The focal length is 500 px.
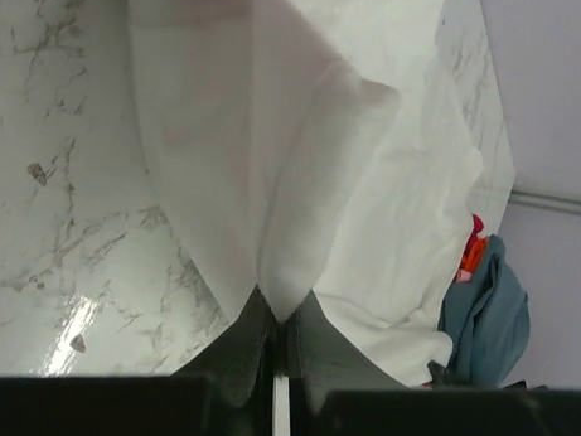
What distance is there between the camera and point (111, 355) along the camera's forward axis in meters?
0.251

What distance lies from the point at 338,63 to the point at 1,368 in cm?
18.6

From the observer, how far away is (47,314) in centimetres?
21.8

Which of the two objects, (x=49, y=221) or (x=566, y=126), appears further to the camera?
(x=566, y=126)

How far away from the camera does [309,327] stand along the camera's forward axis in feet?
0.330

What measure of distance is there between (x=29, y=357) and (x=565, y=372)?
876 mm

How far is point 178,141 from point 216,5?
64 mm

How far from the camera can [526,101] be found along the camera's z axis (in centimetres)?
72.6

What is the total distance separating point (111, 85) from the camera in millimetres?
222

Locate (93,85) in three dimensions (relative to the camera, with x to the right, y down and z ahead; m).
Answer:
(-0.085, -0.058, 0.214)

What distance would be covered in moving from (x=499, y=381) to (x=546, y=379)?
198mm

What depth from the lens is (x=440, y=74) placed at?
52.7cm

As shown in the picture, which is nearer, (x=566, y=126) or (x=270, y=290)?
(x=270, y=290)

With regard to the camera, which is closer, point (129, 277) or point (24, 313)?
point (24, 313)

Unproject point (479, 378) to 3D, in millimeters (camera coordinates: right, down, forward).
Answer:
(253, 215, 654)

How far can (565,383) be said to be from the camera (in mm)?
826

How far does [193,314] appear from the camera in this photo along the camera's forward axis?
11.58 inches

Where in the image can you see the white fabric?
[306,151]
